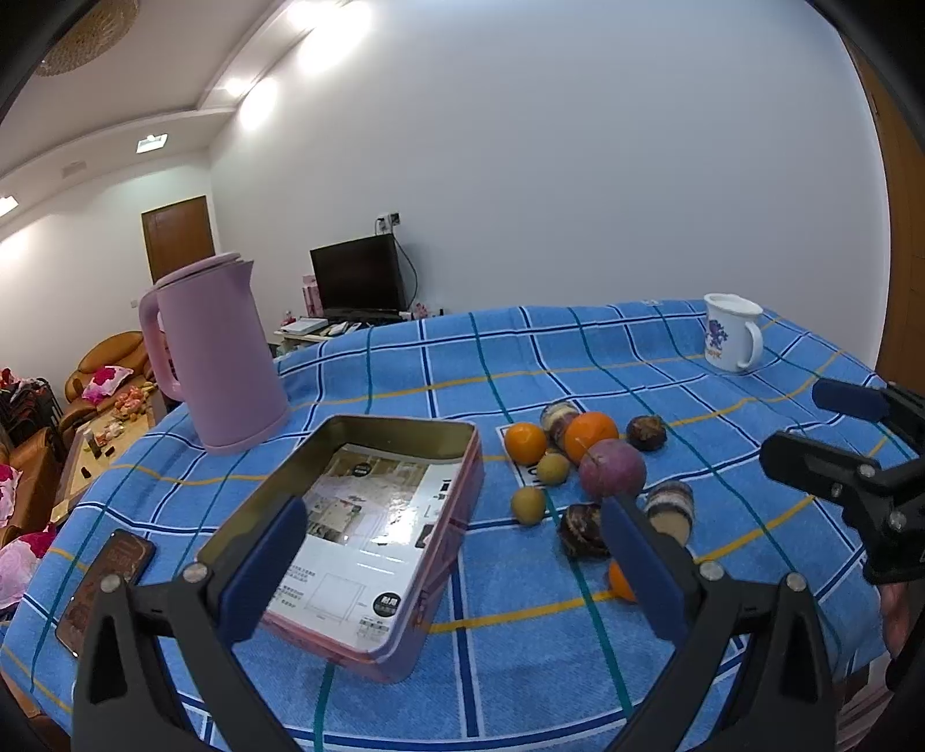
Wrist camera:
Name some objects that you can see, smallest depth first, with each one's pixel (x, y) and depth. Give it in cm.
orange fruit: [620, 586], 16.6 cm
dark brown mushroom: [580, 535], 19.3 cm
small green fruit: [528, 504], 23.4 cm
small green fruit: [553, 468], 26.7 cm
orange fruit: [588, 428], 26.9 cm
pink rectangular tin box: [390, 502], 27.6 cm
dark brown mushroom: [647, 433], 28.4 cm
orange fruit: [525, 443], 29.1 cm
pink electric kettle: [208, 350], 32.3 cm
white mug: [734, 341], 37.5 cm
black television: [355, 279], 197.5 cm

